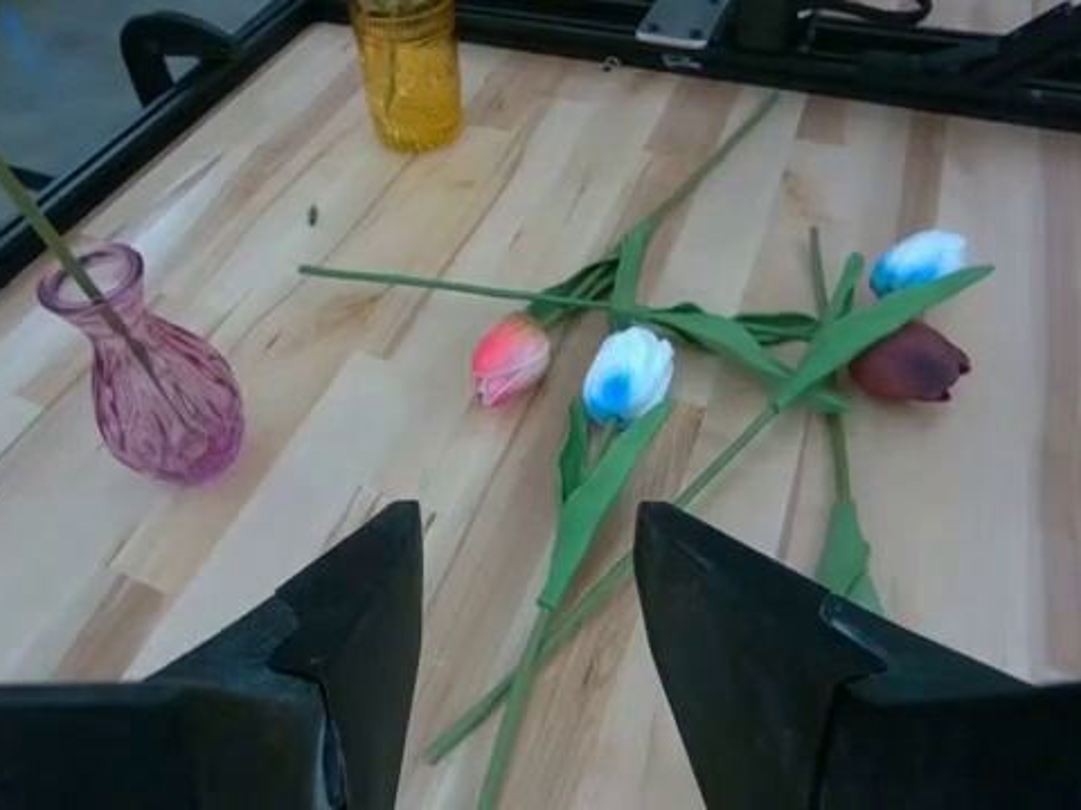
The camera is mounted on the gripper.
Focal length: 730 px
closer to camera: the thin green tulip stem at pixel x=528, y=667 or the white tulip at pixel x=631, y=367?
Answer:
Going with the thin green tulip stem.
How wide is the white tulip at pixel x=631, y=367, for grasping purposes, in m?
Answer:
Roughly 0.038 m.
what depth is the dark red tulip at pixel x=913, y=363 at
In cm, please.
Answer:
Looks like 31.3 cm.
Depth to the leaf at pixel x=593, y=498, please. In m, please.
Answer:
I'd estimate 0.298 m.
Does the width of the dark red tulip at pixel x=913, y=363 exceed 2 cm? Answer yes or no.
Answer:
yes
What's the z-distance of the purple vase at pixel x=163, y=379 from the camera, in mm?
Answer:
Depth: 292 mm.
